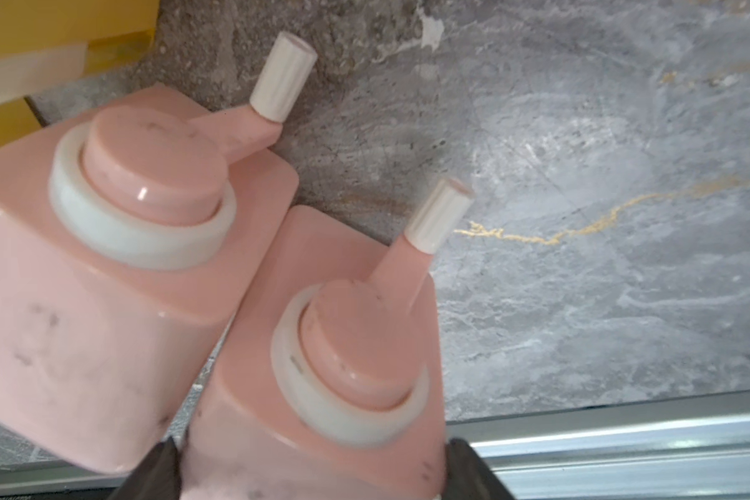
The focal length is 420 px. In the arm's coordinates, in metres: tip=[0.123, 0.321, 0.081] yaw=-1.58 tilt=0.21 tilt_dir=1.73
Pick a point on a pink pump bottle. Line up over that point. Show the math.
Pink pump bottle: pixel (122, 215)
Where the gripper would land: (315, 466)
Error right in the image ≈ -0.037 m
Error up in the image ≈ 0.056 m
Image right, in the arm's axes = (cos(yaw), sin(yaw)) = (cos(-1.58), sin(-1.58)) = (-0.009, -1.000)
Image up, in the arm's axes = (-sin(yaw), cos(yaw)) = (1.000, -0.009)
Move = error right × image right + error up × image up = -0.037 × (-0.009, -1.000) + 0.056 × (1.000, -0.009) = (0.056, 0.036) m
Goal = tip + move = (0.123, 0.321) + (0.056, 0.036) = (0.179, 0.357) m
Length of the move = √(0.056² + 0.036²) = 0.067 m
Lined up to begin with (within 0.02 m)? 0.067 ≥ 0.02, so no
